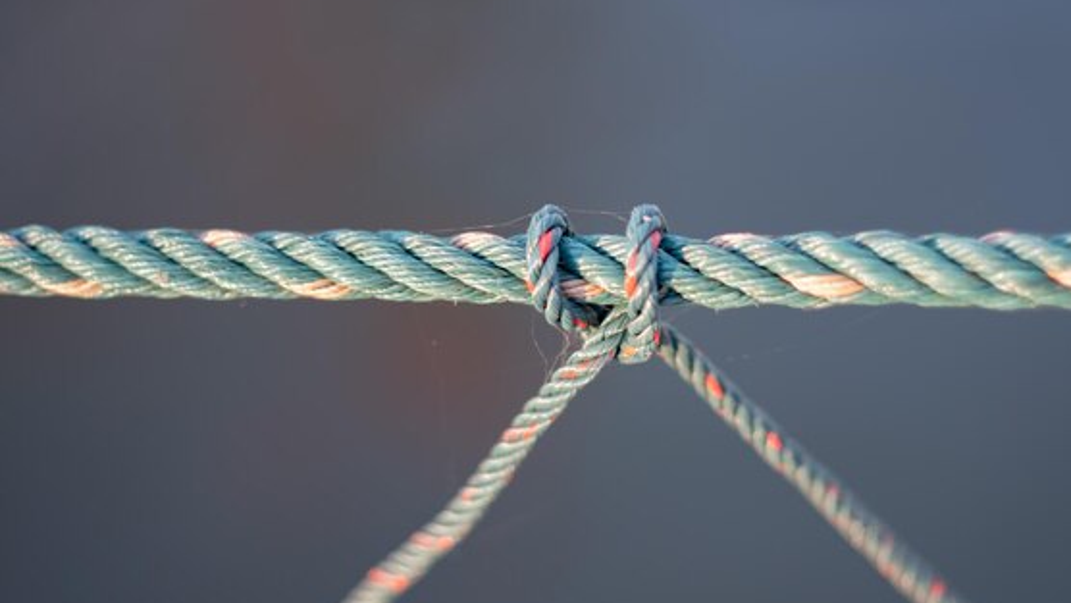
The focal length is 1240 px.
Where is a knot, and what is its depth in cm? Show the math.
Pixel: (634, 280)
Endpoints: (528, 235), (655, 314)
Apparent size = sqrt((655 - 528)**2 + (314 - 235)**2) = 150 px
Real size ~ 2.6 cm
Distance from the camera = focal length * real size / apparent size = 1240 * 2.6 / 150 = 21.5 cm
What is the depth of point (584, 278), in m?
0.218
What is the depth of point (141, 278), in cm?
23.1
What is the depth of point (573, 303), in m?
0.221
